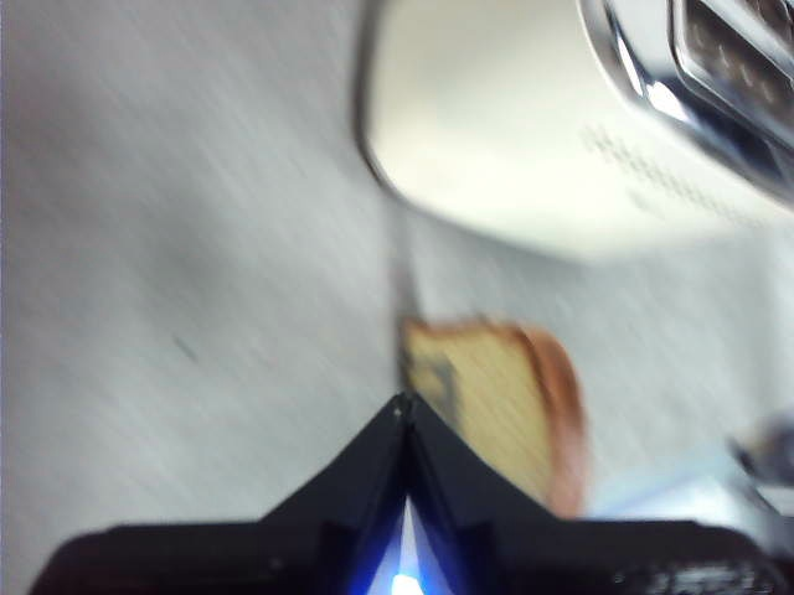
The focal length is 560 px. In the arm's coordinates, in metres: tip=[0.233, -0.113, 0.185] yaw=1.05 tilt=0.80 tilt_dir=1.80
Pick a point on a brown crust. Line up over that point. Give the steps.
Brown crust: pixel (547, 356)
Going straight down, the gripper lands at: (185, 398)
Offset right in the picture ≈ 0.142 m
Offset up in the picture ≈ 0.019 m
Picture right, in the arm's axes = (cos(yaw), sin(yaw)) = (cos(1.05), sin(1.05)) = (0.498, 0.867)
Picture up, in the arm's axes = (-sin(yaw), cos(yaw)) = (-0.867, 0.498)
Move = offset right * picture right + offset up * picture up = 0.142 * (0.498, 0.867) + 0.019 * (-0.867, 0.498) = (0.054, 0.133) m
Target = tip + move = (0.233, -0.113) + (0.054, 0.133) = (0.287, 0.020) m
Distance to move = sqrt(0.054^2 + 0.133^2) = 0.144 m
Lined up before moving (within 0.02 m)? 0.144 >= 0.02, so no
